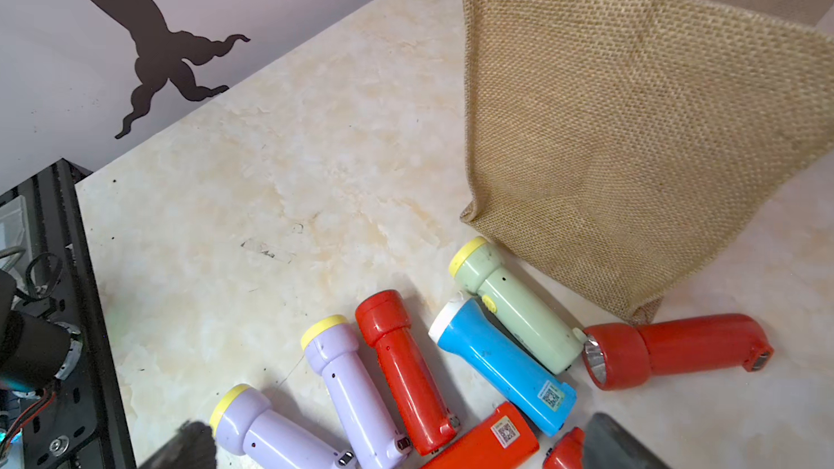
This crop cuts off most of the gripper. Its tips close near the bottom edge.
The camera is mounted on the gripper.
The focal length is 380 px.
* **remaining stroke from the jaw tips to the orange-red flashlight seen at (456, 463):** 11 centimeters
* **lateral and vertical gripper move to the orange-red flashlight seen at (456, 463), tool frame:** right 4 centimeters and down 17 centimeters
